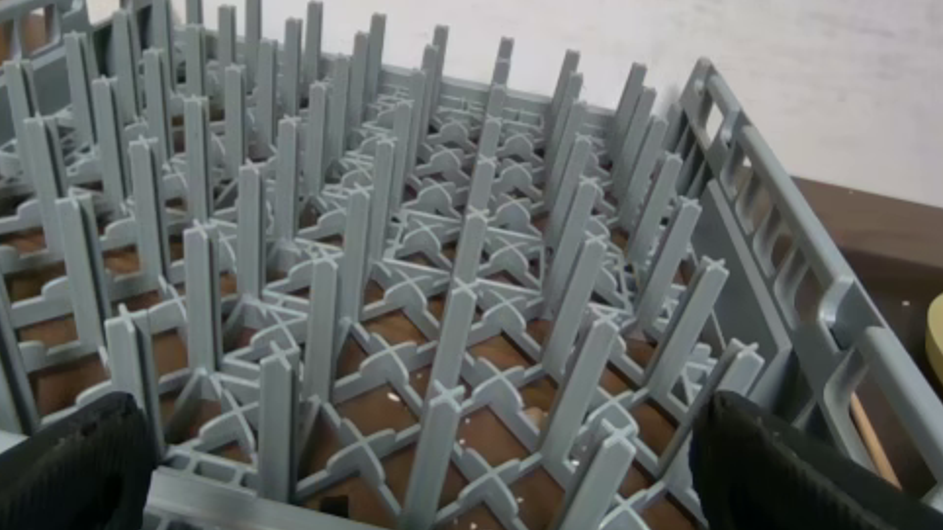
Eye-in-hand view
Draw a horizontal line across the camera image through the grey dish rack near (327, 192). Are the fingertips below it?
Yes.
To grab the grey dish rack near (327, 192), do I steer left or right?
Left.
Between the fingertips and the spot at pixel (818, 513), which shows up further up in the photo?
The fingertips.
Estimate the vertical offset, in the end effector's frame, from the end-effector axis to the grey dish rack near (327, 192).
10.5 centimetres down.
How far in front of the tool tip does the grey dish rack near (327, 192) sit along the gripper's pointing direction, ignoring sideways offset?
31.0 centimetres.
